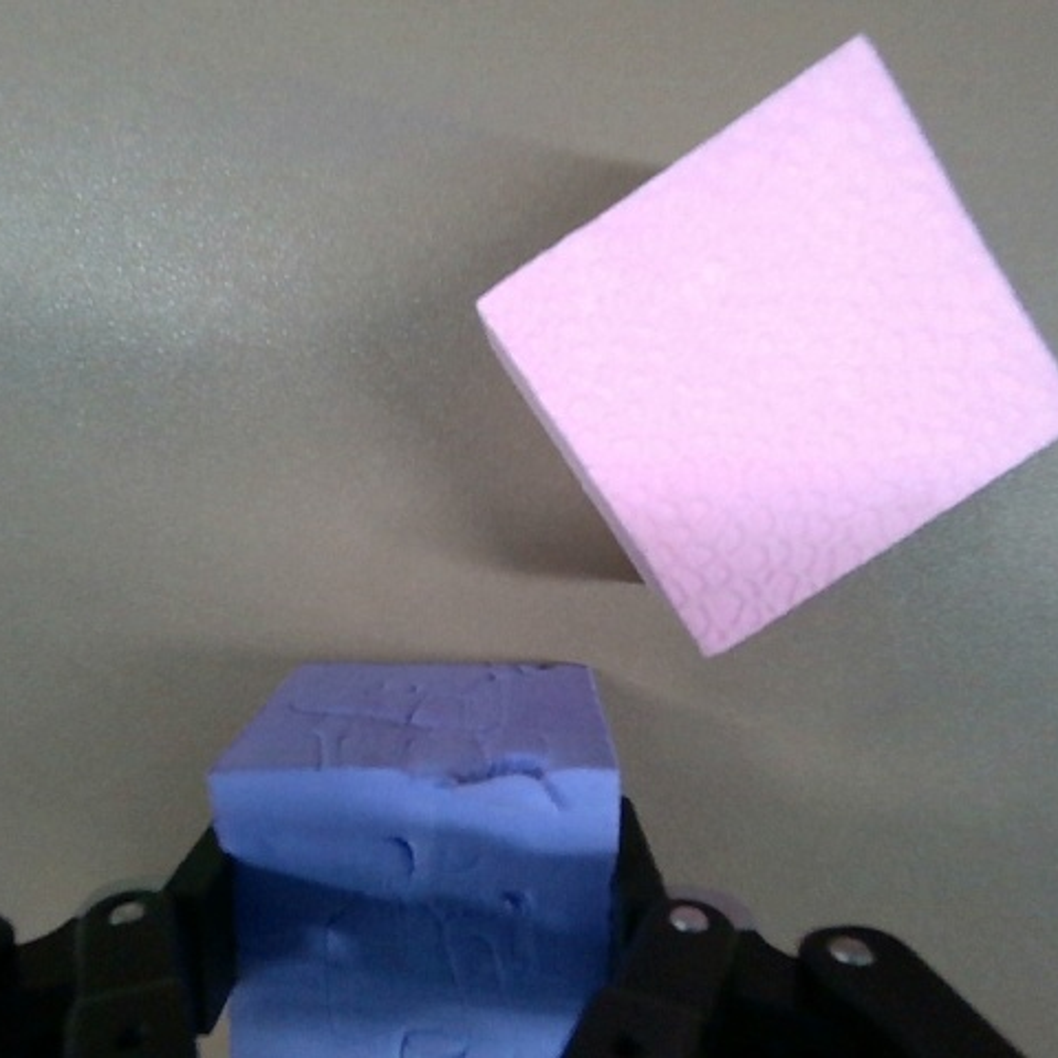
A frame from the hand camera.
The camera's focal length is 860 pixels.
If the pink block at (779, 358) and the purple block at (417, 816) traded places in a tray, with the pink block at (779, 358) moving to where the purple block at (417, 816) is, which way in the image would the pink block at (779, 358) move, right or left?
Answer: left
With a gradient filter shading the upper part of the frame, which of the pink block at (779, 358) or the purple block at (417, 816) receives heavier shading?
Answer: the pink block
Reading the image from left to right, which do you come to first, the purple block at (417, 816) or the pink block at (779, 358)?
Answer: the purple block
